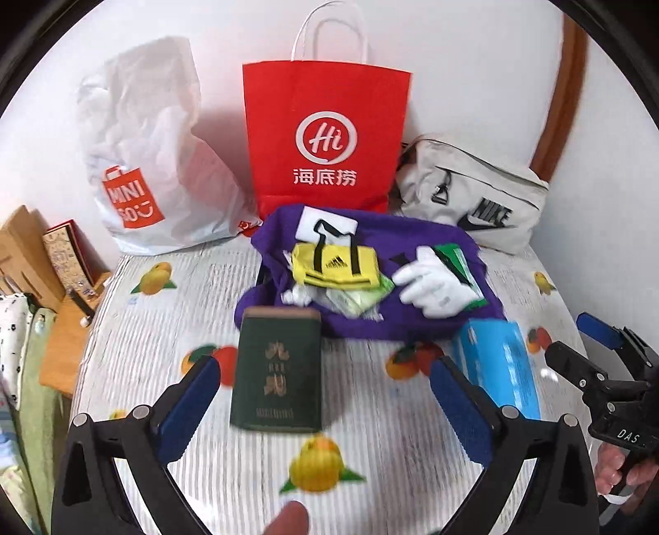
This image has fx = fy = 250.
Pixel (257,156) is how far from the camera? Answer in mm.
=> Looks like 333 millimeters.
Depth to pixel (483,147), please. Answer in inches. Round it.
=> It's about 14 inches away.
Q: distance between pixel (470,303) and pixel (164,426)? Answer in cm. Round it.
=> About 38 centimeters, straight-line.
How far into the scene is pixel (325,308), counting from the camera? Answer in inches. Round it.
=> It's about 12 inches away.
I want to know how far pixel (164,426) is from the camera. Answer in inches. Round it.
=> 2 inches or so.
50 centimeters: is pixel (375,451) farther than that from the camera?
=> nope
